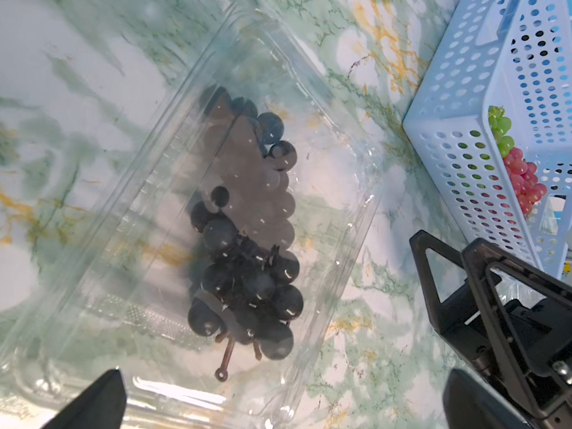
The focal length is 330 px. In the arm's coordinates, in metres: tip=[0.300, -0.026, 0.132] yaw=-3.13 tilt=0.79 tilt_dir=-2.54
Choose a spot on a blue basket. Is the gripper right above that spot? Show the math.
Blue basket: pixel (491, 28)
Where the gripper would land: (140, 285)
Gap right in the picture ≈ 0.311 m
Gap up in the picture ≈ 0.193 m
Picture right, in the arm's axes = (cos(yaw), sin(yaw)) = (cos(-3.13), sin(-3.13)) = (-1.000, -0.012)
Picture up, in the arm's axes = (-sin(yaw), cos(yaw)) = (0.012, -1.000)
Move = gap right × picture right + gap up × picture up = 0.311 × (-1.000, -0.012) + 0.193 × (0.012, -1.000) = (-0.309, -0.197) m
New position = tip + move = (0.300, -0.026) + (-0.309, -0.197) = (-0.009, -0.223) m
Length of the move = √((-0.309)² + (-0.197)²) = 0.366 m
Lined up (within 0.02 m)? 0.366 ≥ 0.02, so no
